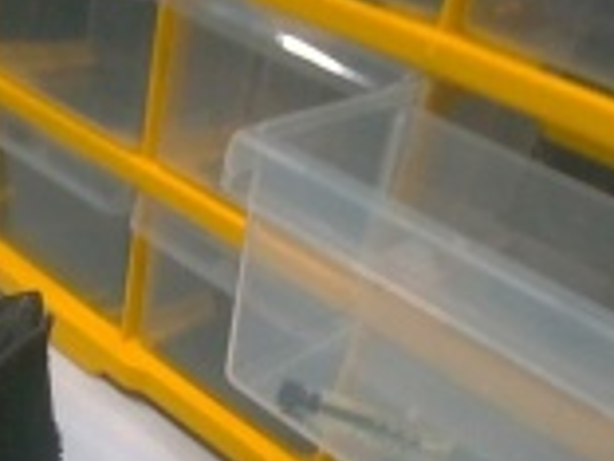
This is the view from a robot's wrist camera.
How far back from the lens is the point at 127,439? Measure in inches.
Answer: Around 15.3 in.
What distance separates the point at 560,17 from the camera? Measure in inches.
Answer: It's 9.9 in away.
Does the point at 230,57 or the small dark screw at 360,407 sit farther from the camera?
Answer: The point at 230,57, it's more distant.
